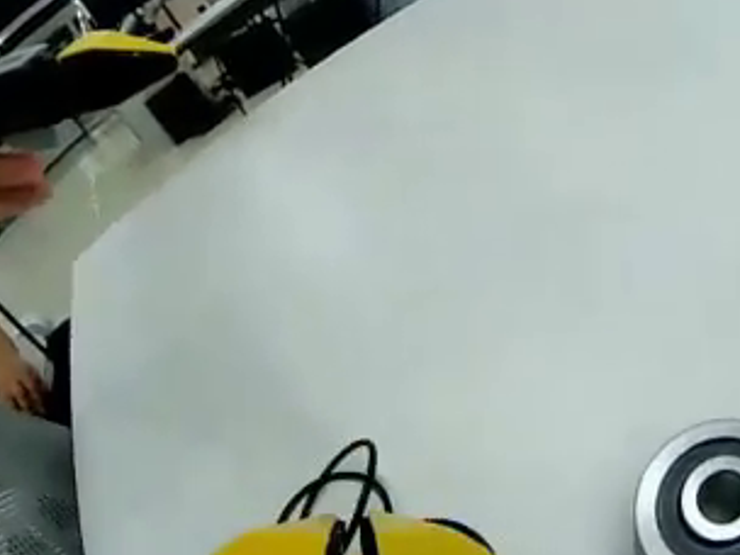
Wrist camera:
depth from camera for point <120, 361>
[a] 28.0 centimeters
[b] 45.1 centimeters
a
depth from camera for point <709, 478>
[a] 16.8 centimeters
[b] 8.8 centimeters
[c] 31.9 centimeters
b
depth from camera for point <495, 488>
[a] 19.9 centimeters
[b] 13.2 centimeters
b
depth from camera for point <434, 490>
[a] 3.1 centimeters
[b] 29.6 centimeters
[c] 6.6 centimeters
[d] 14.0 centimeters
d
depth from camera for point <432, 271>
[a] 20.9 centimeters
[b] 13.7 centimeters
a
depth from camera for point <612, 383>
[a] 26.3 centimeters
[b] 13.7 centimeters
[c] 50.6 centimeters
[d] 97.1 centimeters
b
